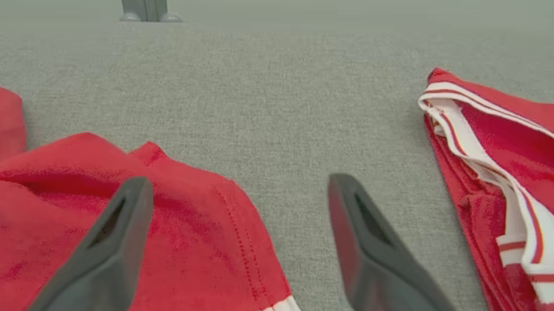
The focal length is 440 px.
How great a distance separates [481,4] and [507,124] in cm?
51.5

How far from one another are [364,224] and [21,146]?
0.22 meters

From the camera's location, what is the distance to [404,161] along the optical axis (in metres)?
0.29

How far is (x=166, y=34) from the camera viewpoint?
0.41 meters

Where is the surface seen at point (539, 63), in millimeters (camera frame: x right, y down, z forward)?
(230, -82, 417)

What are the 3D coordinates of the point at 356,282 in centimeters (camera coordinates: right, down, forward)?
(1.5, 2.5, 8.9)

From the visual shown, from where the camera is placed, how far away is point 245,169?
0.27 meters

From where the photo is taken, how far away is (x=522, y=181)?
266mm

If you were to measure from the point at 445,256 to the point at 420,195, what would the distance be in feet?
0.14

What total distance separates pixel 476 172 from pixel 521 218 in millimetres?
42

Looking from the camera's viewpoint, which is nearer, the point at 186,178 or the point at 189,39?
the point at 186,178

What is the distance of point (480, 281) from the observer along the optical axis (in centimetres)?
23.5

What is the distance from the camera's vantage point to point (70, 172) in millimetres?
188

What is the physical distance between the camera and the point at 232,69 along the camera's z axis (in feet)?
1.17

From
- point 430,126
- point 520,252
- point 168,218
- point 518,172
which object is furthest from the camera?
point 430,126

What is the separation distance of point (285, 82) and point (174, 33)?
135 mm

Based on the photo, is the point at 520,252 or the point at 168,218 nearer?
the point at 168,218

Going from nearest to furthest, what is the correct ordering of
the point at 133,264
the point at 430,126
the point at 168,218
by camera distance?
the point at 133,264 < the point at 168,218 < the point at 430,126

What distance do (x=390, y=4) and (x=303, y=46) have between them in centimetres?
37.7

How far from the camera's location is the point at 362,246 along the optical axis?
8.9 centimetres

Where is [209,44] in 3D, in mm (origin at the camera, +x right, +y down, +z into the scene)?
(-61, -101, 393)

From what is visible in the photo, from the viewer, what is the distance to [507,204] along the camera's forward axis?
25.0 centimetres

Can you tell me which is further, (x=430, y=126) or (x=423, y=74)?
(x=423, y=74)
